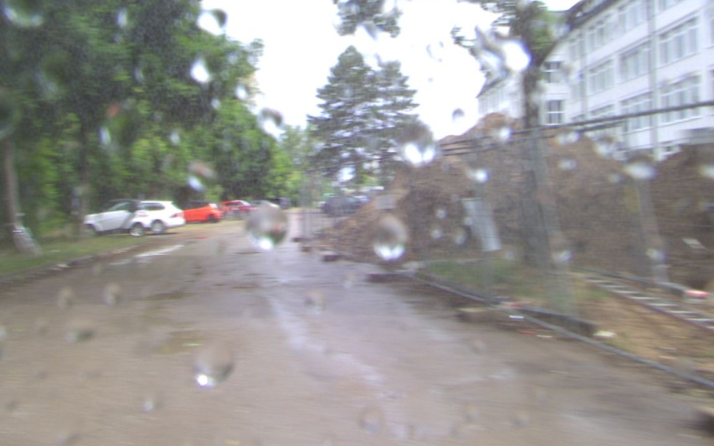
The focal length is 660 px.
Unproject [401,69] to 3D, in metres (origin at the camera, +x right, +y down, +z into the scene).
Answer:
(4.74, -15.91, 70.98)

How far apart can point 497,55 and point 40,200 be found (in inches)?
765

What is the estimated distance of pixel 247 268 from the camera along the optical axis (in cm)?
1334

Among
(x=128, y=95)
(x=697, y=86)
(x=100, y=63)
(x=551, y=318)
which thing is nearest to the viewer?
(x=551, y=318)

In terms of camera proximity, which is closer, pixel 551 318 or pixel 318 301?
pixel 551 318

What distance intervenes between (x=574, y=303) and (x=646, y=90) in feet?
168

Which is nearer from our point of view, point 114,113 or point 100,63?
point 100,63

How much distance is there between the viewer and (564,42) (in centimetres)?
911

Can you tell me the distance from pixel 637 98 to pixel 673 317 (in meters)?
53.2

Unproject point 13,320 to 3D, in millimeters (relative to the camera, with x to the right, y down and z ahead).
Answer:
(-4195, 1142, 7879)

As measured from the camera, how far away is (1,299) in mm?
9408

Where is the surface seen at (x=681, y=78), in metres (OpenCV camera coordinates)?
(22.74, -9.77, 47.65)

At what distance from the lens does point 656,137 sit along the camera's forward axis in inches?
2018

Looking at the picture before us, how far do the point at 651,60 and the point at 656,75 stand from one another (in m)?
1.52

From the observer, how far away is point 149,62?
646 inches

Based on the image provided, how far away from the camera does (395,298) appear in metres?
9.17

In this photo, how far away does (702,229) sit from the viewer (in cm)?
1005

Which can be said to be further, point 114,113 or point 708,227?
point 114,113

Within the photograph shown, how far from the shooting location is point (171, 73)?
19205 mm

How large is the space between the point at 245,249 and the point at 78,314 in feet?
31.1

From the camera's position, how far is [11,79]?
45.0 feet

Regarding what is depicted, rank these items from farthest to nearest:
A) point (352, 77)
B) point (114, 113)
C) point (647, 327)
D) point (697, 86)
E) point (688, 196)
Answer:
point (352, 77) > point (697, 86) > point (114, 113) > point (688, 196) > point (647, 327)

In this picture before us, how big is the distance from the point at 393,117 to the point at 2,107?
5832 cm
